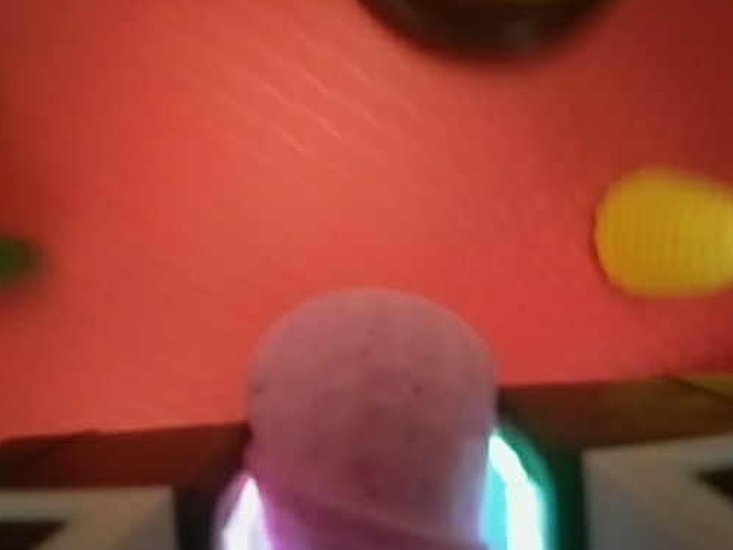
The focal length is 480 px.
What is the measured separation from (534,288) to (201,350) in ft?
0.33

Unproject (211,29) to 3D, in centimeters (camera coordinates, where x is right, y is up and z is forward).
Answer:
(-4.2, 6.6, 12.9)

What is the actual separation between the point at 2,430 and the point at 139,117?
0.348 feet

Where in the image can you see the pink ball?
(369, 441)

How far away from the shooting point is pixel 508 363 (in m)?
0.14

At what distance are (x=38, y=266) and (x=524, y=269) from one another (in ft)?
0.46

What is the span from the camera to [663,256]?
11.5cm

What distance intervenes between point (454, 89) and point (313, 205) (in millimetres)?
50

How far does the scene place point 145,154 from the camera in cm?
13.3

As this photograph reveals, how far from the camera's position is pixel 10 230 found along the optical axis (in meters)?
0.13

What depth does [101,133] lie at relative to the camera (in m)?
0.13

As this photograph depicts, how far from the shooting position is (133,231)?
0.14 m

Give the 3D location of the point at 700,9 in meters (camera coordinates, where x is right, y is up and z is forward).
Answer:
(0.099, 0.079, 0.134)

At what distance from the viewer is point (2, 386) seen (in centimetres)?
14.1

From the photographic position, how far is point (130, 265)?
137 mm
